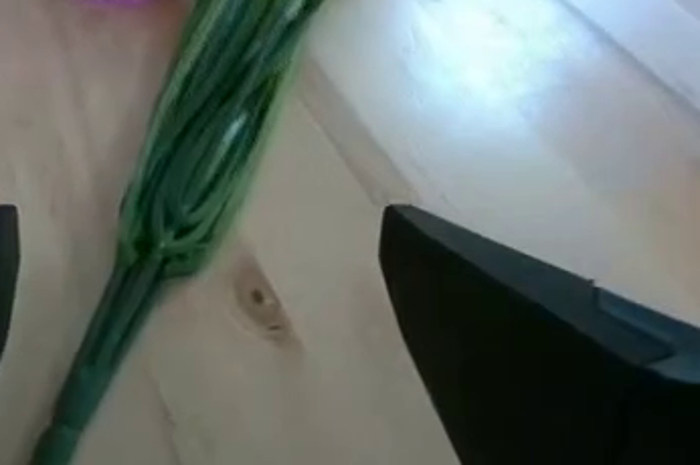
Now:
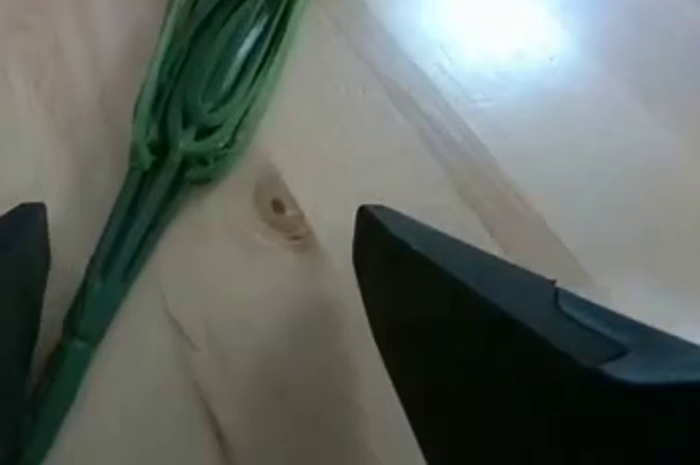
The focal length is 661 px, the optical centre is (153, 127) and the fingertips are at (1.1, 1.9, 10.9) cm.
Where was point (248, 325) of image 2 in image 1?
[228, 411]
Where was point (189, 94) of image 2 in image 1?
[170, 194]
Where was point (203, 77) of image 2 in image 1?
[184, 177]
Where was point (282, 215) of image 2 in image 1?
[260, 305]
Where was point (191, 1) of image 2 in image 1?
[176, 100]
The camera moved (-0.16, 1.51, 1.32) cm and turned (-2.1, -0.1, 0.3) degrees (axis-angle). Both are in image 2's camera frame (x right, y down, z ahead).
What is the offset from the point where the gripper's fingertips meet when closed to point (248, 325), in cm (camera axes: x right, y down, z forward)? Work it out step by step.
Match in image 1: (228, 411)
Lens distortion: small
With the camera's turn undone = (228, 411) rotated by (2.1, 0.1, -0.3) degrees = (229, 382)
Shift in y = 382 − 325 = 57 px
Pixels from centre = 382 − 127 = 255 px
Depth = (focal length × move down − pixels from centre × move ahead) / shift = (661 × 1.51 − 255 × 1.32) / 57 = (998.11 − 336.6) / 57 = 661.51 / 57 = 11.6 cm
Right of the camera = (x − centre x) × depth / focal length = (248 − 153) × 11.6 / 661 = 1.7 cm
Down from the camera = (y − centre y) × depth / focal length = (325 − 127) × 11.6 / 661 = 3.5 cm
Offset = (right, down, depth) − fingertips = (1.7, 3.5, 11.6) − (1.1, 1.9, 10.9) = (0.6, 1.6, 0.7) cm
Between the fingers? maybe
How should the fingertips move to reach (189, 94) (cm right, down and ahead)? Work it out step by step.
Match in image 1: (170, 194)
Lens distortion: small
With the camera's turn undone = (170, 194) rotated by (2.1, 0.1, -0.3) degrees = (171, 170)
Shift in y = 170 − 94 = 76 px
Pixels from centre = 170 − 127 = 43 px
Depth = (focal length × move down − pixels from centre × move ahead) / shift = (661 × 1.51 − 43 × 1.32) / 76 = (998.11 − 56.76) / 76 = 941.35 / 76 = 12.4 cm
Right of the camera = (x − centre x) × depth / focal length = (189 − 153) × 12.4 / 661 = 0.7 cm
Down from the camera = (y − centre y) × depth / focal length = (94 − 127) × 12.4 / 661 = -0.6 cm
Offset = (right, down, depth) − fingertips = (0.7, -0.6, 12.4) − (1.1, 1.9, 10.9) = (-0.4, -2.5, 1.5) cm
Between the fingers? no
